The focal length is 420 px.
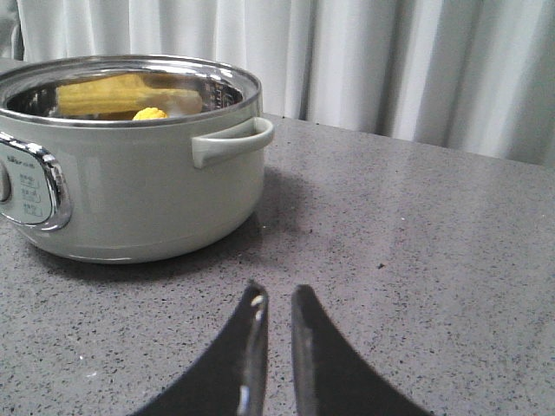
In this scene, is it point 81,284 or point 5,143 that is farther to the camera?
point 81,284

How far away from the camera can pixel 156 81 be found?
476mm

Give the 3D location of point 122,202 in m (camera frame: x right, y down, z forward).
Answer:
(-0.116, 0.003, 0.312)

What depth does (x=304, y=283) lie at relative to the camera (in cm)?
35.3

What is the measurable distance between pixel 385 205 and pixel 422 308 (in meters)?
0.163

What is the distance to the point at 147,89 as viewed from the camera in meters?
0.474

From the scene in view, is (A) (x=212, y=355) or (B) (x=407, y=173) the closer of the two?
(A) (x=212, y=355)

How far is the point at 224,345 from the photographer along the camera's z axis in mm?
83

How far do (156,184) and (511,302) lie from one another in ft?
0.971

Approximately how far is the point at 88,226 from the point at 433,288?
11.02 inches

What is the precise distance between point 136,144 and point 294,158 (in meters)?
0.314

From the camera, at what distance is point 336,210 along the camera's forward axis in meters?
0.464

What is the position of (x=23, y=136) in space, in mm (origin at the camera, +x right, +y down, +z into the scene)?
(-178, -43, 297)

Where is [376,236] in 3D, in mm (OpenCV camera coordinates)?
(96, 37, 423)

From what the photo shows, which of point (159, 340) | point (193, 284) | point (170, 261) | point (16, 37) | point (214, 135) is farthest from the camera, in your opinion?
point (16, 37)

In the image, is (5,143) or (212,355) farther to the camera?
(5,143)

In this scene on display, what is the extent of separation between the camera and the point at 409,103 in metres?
0.653

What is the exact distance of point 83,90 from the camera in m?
0.442

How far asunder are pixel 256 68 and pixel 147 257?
484mm

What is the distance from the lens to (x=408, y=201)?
0.492 meters

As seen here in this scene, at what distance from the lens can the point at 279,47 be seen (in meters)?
0.705

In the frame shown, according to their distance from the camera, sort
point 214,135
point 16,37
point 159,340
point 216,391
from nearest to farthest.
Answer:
1. point 216,391
2. point 159,340
3. point 214,135
4. point 16,37

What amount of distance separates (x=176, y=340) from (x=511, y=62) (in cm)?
55.8
